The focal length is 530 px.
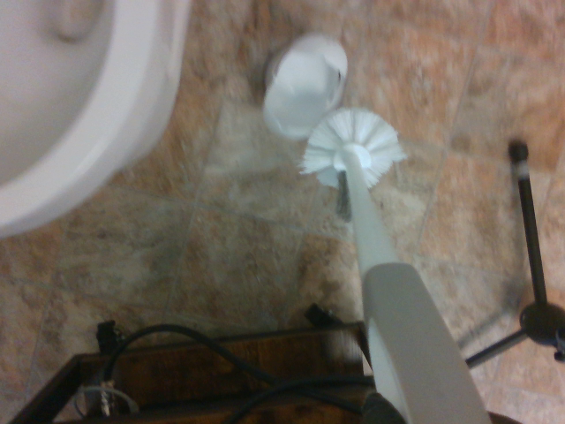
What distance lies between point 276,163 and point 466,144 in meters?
0.291

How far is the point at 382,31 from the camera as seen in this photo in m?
0.797

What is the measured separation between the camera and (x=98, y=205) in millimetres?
791

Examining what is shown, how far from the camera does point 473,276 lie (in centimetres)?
83.5

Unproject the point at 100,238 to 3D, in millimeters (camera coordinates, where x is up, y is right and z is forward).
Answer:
(-39, -266, 794)

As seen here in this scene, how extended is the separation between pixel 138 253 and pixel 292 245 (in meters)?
0.231

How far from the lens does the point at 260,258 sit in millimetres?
813

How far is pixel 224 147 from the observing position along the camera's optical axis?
0.798m

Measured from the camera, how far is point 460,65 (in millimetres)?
810

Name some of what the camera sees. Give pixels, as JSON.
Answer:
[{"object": "holder", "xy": [305, 83]}]

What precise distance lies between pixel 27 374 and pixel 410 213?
24.44 inches

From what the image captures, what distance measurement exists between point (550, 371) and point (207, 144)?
2.111ft

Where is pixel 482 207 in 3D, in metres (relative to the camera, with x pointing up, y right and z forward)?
(0.008, 0.311, 0.828)

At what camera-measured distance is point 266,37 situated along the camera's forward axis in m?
0.790

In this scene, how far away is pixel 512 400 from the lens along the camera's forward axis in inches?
33.51
